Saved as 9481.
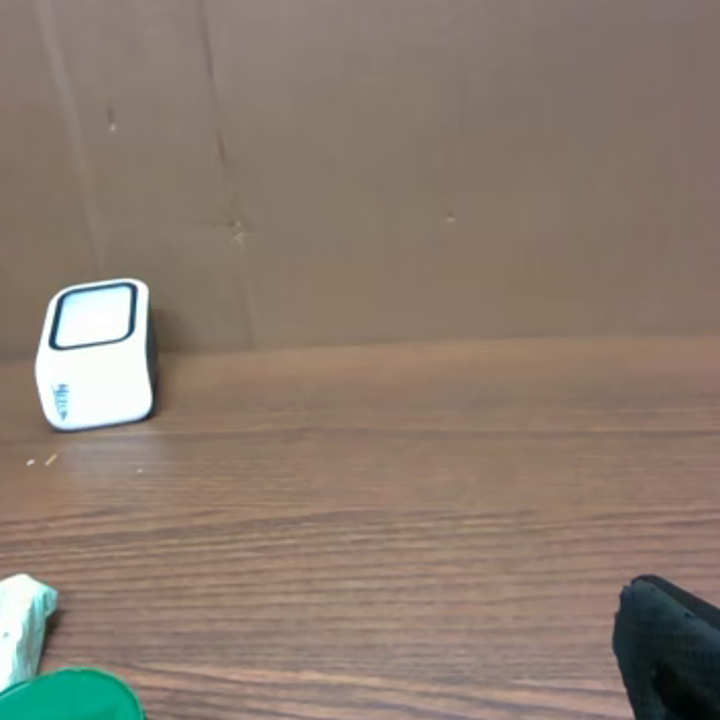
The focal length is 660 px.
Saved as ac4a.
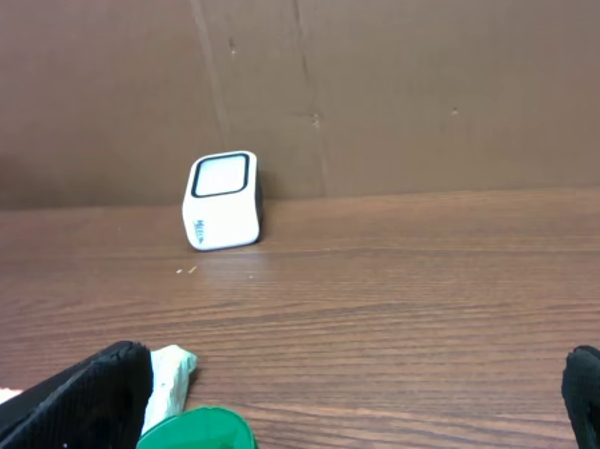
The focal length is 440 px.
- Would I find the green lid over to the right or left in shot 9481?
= left
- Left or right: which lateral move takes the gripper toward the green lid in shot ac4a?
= left
